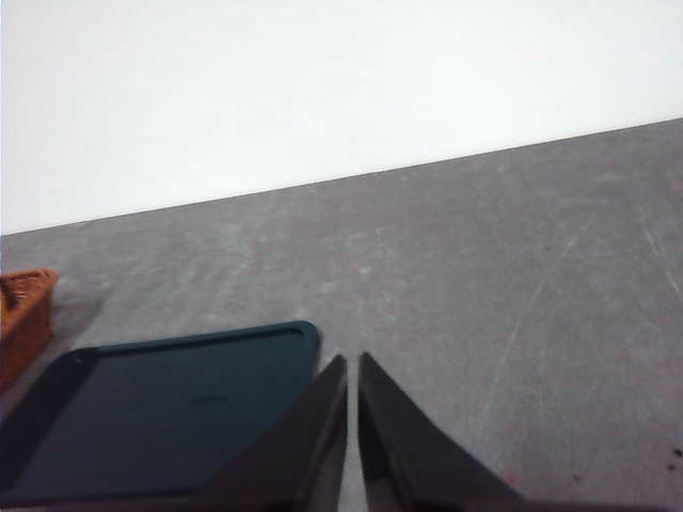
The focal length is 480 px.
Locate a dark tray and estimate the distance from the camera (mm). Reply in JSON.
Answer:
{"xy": [161, 410], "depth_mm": 391}

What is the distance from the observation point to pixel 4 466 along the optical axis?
37.2 centimetres

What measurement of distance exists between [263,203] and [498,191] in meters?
0.344

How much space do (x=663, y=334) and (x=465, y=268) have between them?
175 mm

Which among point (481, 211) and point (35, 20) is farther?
point (35, 20)

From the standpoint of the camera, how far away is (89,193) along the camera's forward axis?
0.792 meters

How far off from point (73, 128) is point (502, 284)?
26.37 inches

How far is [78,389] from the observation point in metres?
0.434

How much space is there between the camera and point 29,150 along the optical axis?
75.7 cm

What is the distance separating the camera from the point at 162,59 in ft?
2.227

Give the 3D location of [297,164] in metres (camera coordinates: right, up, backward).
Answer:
(-0.082, 0.140, -0.749)

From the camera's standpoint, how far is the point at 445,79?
2.215ft

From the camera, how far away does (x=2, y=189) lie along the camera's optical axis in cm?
79.4

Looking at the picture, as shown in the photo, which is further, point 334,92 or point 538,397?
point 334,92

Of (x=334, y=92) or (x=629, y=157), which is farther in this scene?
(x=334, y=92)

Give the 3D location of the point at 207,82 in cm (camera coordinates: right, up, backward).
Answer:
(-20.4, 24.7, -69.2)

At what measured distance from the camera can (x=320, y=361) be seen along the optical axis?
40.8 cm

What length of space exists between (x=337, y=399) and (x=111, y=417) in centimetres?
37.0
